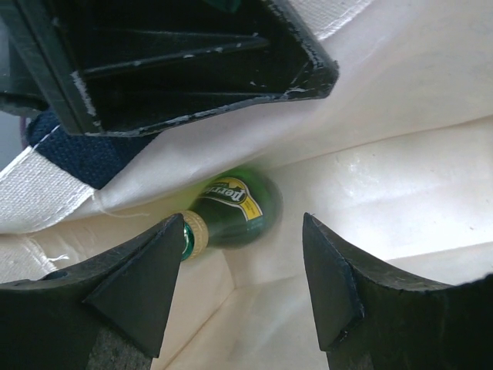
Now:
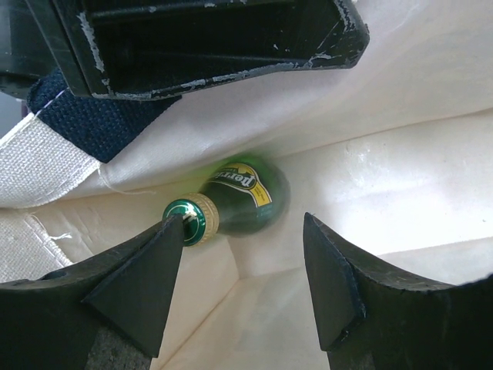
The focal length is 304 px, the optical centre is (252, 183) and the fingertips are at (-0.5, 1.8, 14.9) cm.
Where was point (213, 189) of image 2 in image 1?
[203, 205]
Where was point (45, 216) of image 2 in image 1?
[44, 239]
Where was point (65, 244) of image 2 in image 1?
[63, 265]
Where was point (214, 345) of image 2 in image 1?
[207, 355]
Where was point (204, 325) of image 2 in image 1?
[198, 336]
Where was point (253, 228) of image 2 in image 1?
[245, 240]
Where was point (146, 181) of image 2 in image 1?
[138, 203]
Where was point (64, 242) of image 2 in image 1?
[62, 263]
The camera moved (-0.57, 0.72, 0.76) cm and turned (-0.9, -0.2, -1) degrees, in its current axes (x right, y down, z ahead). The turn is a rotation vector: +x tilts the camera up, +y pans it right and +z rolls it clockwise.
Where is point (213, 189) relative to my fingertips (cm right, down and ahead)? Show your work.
In image 1: (203, 205)
Lens distortion: small, but there's too little parallax to triangulate reliably
Estimated depth ≈ 19.1 cm
Right of the camera = (x - centre x) × depth / focal length = (213 - 252) × 19.1 / 304 = -2.5 cm
Down from the camera = (y - centre y) × depth / focal length = (189 - 183) × 19.1 / 304 = 0.4 cm
Offset = (right, down, depth) - fingertips = (-2.5, 0.4, 19.1) - (-0.5, 1.8, 14.9) = (-2.0, -1.4, 4.2) cm
Between the fingers? no
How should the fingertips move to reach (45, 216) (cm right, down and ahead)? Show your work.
In image 1: (44, 239)
Lens distortion: small
Corrected for the turn = (44, 239) rotated by (0.9, 0.2, 1) degrees = (45, 230)
Parallax in y = 230 - 216 = 14 px
Pixels from centre = 230 - 183 = 47 px
Depth = (focal length × move down - pixels from centre × move ahead) / parallax = (304 × 0.72 - 47 × 0.76) / 14 = (218.88 - 35.72) / 14 = 183.16 / 14 = 13.1 cm
Right of the camera = (x - centre x) × depth / focal length = (45 - 252) × 13.1 / 304 = -8.9 cm
Down from the camera = (y - centre y) × depth / focal length = (216 - 183) × 13.1 / 304 = 1.4 cm
Offset = (right, down, depth) - fingertips = (-8.9, 1.4, 13.1) - (-0.5, 1.8, 14.9) = (-8.4, -0.4, -1.8) cm
Between the fingers? no
